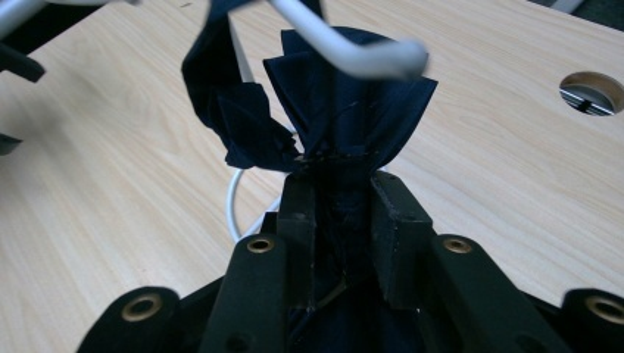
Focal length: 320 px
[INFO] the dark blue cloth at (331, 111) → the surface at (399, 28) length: 11.6 inches
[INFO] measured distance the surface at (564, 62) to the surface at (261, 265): 13.6 inches
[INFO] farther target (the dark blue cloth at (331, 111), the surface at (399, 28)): the surface at (399, 28)
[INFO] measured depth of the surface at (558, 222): 8.8 inches
